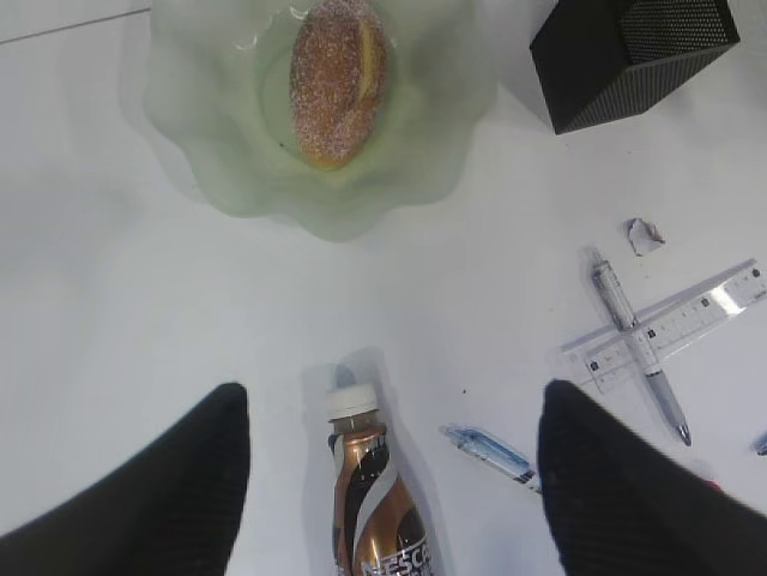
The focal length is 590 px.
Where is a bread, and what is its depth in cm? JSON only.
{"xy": [339, 65], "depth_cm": 36.0}
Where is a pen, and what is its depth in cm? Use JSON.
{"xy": [605, 281], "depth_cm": 41.7}
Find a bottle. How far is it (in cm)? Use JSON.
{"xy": [379, 533], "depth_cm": 33.9}
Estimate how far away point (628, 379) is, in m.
0.417
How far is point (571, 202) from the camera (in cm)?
43.2
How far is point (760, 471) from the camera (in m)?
0.418
